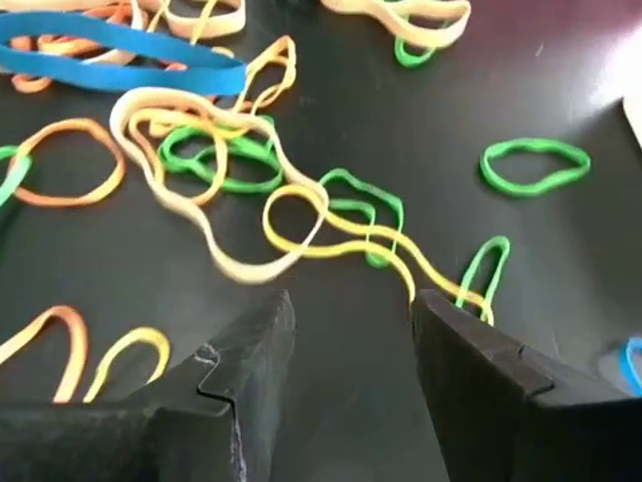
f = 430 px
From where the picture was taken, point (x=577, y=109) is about 314mm away.
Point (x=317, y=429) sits 210mm from the camera.
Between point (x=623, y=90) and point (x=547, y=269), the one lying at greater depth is point (x=623, y=90).
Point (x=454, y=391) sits 81mm from the camera.
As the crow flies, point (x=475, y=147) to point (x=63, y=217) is 254mm.
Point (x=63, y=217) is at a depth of 237mm.
